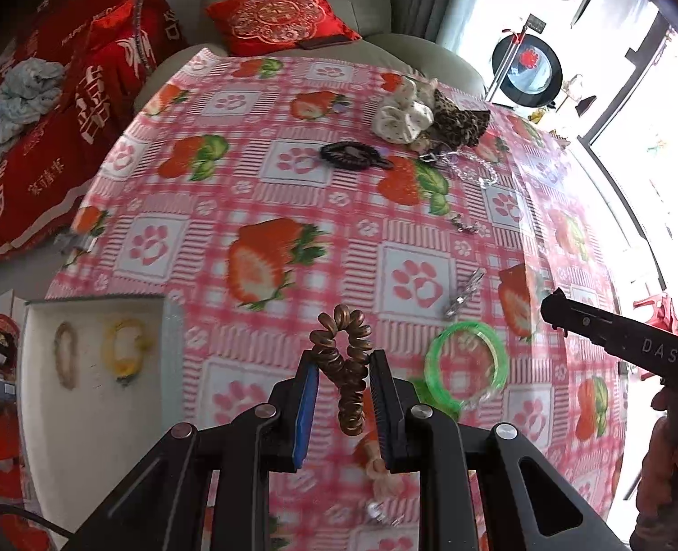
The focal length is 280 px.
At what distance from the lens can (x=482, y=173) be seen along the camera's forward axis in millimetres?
312

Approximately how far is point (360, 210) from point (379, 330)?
0.115 m

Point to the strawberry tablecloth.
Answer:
(270,195)

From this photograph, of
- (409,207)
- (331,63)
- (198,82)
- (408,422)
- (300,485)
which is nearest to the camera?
(408,422)

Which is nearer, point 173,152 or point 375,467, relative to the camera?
point 375,467

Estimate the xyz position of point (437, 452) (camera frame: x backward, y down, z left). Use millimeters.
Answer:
(-58, 45, -25)

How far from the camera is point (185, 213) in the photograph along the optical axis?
24.1 cm

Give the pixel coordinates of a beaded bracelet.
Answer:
(65, 355)

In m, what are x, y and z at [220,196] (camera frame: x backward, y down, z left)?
(-0.252, -0.080, 0.118)

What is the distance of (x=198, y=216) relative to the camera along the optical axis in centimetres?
24.1

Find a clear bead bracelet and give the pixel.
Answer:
[475,170]

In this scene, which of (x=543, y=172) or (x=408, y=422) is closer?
(x=408, y=422)

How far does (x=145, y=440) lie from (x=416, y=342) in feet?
0.780

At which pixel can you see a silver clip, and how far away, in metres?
(463, 292), 0.236 metres

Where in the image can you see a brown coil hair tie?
[344,366]

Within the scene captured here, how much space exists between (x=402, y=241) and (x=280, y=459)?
8.58 inches

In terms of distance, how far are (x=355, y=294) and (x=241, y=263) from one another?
9.9 centimetres

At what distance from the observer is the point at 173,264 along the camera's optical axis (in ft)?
0.718

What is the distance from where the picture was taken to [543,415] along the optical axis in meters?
0.193

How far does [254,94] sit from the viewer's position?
0.336 metres

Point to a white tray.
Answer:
[89,421]

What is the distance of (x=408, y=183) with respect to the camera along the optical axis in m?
0.284

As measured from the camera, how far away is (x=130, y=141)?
0.891 feet
